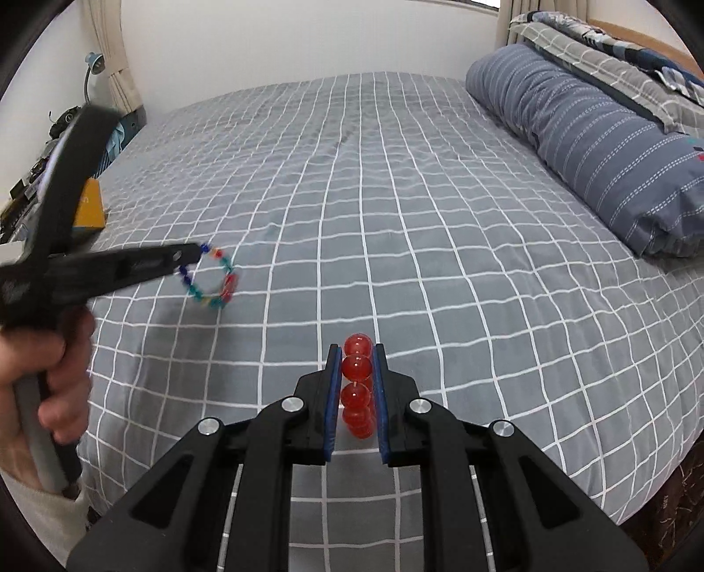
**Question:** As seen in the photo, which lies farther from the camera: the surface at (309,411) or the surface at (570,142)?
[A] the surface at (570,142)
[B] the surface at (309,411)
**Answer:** A

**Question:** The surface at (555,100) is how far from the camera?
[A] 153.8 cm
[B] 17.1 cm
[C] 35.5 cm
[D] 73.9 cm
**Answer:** C

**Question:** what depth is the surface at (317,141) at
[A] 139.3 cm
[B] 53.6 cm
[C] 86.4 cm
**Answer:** B

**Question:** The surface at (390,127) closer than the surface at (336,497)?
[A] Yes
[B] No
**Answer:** B

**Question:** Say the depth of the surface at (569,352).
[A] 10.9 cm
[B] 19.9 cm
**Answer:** B

